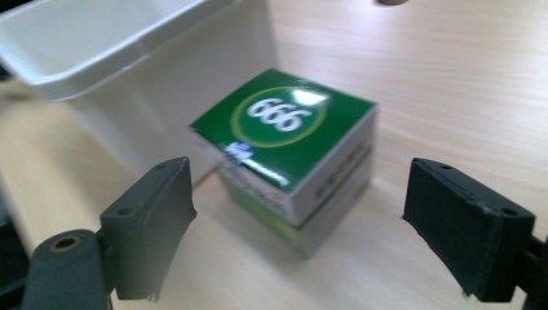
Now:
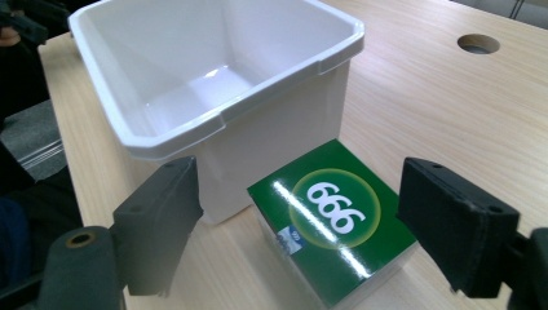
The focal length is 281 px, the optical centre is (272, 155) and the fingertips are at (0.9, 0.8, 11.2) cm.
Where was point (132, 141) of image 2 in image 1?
[43, 80]
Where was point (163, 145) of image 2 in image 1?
[78, 75]
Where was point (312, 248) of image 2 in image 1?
[262, 150]
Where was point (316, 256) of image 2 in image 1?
[266, 153]
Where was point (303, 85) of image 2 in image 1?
[223, 19]
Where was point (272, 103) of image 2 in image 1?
[195, 37]
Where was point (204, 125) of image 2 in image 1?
[123, 52]
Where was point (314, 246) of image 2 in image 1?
[264, 148]
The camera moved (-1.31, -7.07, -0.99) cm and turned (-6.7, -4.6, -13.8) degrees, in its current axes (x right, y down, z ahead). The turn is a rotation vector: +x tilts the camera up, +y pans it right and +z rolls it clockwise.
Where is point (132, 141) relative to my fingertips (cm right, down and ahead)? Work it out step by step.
Match in image 1: (43, 80)
Lens distortion: small
Corrected for the turn = (43, 80) rotated by (6.7, 4.6, 13.8) degrees = (96, -1)
Parallax in y = -1 - 141 = -142 px
Pixels from centre = -1 - 155 = -156 px
Depth = (focal length · move down - pixels from centre · move ahead) / parallax = (281 · (-7.07) - (-156) · (-0.99)) / (-142) = (-1986.67 - 154.44) / (-142) = -2141.11 / (-142) = 15.1 cm
Right of the camera = (x - centre x) · depth / focal length = (132 - 272) · 15.1 / 281 = -7.5 cm
Down from the camera = (y - centre y) · depth / focal length = (141 - 155) · 15.1 / 281 = -0.8 cm
From the fingertips = (right, down, depth) - fingertips = (-7.5, -0.8, 15.1) - (0.9, 0.8, 11.2) = (-8.4, -1.6, 3.9) cm
Between the fingers? no
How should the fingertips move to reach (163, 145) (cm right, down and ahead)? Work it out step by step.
Match in image 1: (78, 75)
Lens distortion: small
Corrected for the turn = (78, 75) rotated by (6.7, 4.6, 13.8) degrees = (129, 1)
Parallax in y = 1 - 145 = -144 px
Pixels from centre = 1 - 155 = -154 px
Depth = (focal length · move down - pixels from centre · move ahead) / parallax = (281 · (-7.07) - (-154) · (-0.99)) / (-144) = (-1986.67 - 152.46) / (-144) = -2139.13 / (-144) = 14.9 cm
Right of the camera = (x - centre x) · depth / focal length = (163 - 272) · 14.9 / 281 = -5.8 cm
Down from the camera = (y - centre y) · depth / focal length = (145 - 155) · 14.9 / 281 = -0.5 cm
From the fingertips = (right, down, depth) - fingertips = (-5.8, -0.5, 14.9) - (0.9, 0.8, 11.2) = (-6.7, -1.3, 3.7) cm
Between the fingers? no
